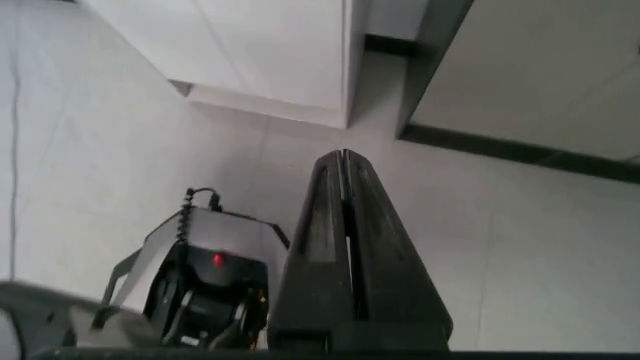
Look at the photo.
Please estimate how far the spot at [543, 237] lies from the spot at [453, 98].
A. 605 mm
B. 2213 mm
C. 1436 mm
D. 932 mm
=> A.
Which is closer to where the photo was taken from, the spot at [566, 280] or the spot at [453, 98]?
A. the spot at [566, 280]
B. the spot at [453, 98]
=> B.
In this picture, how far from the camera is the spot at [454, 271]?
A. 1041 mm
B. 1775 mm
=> A.
